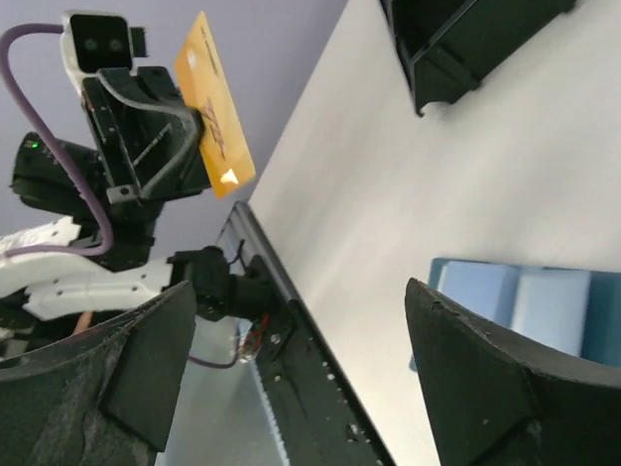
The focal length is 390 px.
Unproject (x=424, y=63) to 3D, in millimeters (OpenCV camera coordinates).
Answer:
(102, -152, 349)

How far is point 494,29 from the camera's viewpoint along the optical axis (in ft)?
1.084

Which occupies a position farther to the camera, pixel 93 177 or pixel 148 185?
pixel 93 177

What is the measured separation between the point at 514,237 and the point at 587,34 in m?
0.170

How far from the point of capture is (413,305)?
0.461 feet

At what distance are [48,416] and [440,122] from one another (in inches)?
16.41

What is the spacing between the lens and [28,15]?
586 mm

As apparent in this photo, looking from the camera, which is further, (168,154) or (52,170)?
(52,170)

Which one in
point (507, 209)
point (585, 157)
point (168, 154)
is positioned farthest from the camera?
point (507, 209)

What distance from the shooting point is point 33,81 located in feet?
2.077

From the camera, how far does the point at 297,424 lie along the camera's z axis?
45.2 cm

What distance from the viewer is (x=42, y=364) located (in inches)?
2.80

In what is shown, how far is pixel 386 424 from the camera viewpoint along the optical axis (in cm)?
35.4

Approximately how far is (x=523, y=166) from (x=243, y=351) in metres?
0.445

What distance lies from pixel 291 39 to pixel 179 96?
53.2cm

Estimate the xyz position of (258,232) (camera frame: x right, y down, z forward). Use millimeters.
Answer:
(-94, -1, 706)

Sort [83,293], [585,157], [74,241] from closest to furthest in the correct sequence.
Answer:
[585,157], [74,241], [83,293]

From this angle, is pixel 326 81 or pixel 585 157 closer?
pixel 585 157

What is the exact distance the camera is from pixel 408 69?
415 mm

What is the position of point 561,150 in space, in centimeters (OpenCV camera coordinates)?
(19.2, -6.3, 29.3)

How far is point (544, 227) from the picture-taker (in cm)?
28.7

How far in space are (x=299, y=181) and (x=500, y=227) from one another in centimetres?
37.3

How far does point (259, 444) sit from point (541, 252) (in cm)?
41.7
